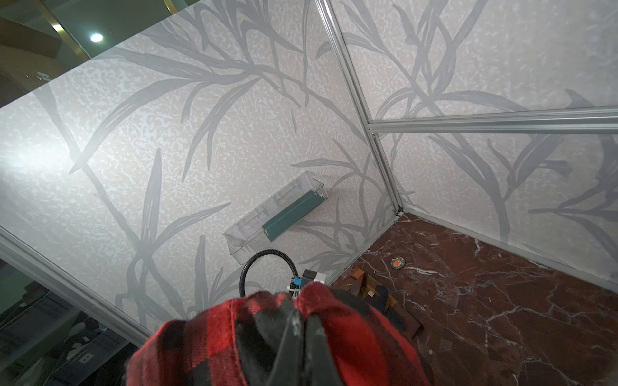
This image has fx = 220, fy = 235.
farther one between the spot at pixel (x=454, y=203) and the spot at pixel (x=114, y=235)	The spot at pixel (x=454, y=203)
3D dist the spot at pixel (x=129, y=268) to the spot at pixel (x=510, y=39)	1047 mm
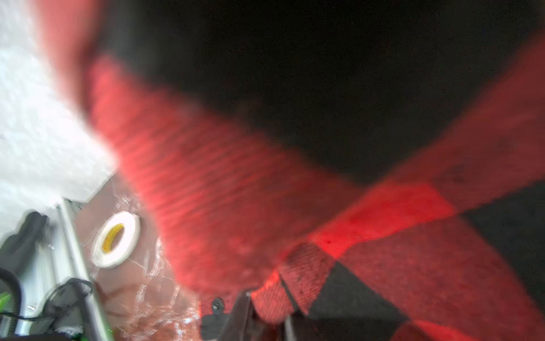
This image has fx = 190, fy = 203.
farther one between the spot at pixel (x=96, y=171) and the spot at pixel (x=40, y=87)	The spot at pixel (x=96, y=171)
3D dist the spot at pixel (x=42, y=69) to the spot at pixel (x=135, y=297)	402 mm
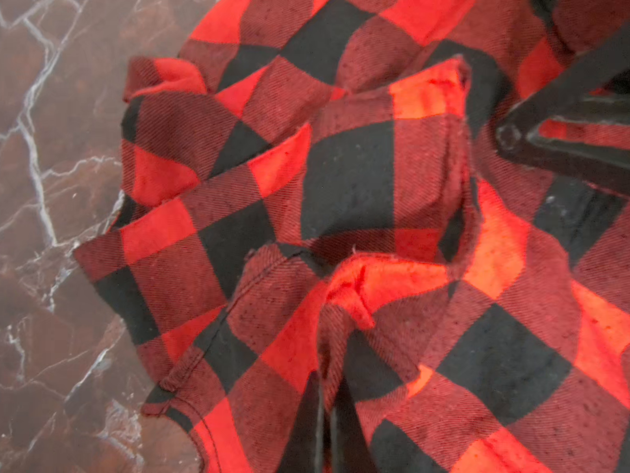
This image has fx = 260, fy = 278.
farther one between the spot at pixel (x=495, y=386) and the spot at pixel (x=329, y=430)	The spot at pixel (x=495, y=386)
3D dist the spot at pixel (x=329, y=430) to the spot at pixel (x=495, y=386)	86 mm
